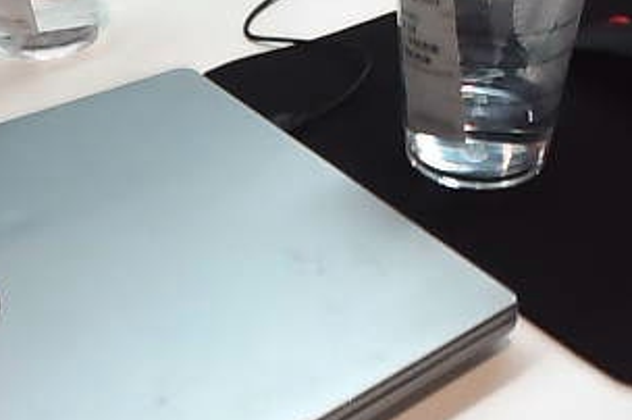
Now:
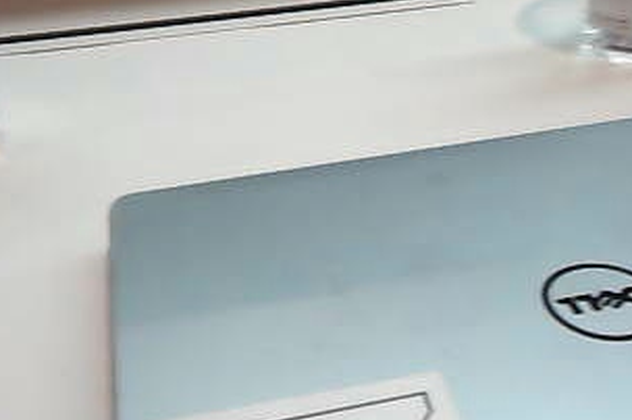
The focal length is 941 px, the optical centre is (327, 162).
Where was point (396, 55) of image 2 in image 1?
out of view
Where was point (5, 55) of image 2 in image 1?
out of view
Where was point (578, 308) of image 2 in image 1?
out of view
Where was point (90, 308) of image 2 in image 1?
out of view
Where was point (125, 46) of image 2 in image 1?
out of view
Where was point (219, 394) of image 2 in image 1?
out of view
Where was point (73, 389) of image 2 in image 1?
out of view
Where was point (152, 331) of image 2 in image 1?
out of view
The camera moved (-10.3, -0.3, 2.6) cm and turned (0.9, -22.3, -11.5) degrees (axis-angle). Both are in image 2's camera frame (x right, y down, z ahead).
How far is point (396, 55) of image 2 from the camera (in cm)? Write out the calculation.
Same point in image 1: out of view, so can't triangulate
Depth ≈ 54.6 cm
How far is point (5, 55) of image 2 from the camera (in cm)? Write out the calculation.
Same point in image 1: out of view, so can't triangulate
Depth ≈ 56.9 cm
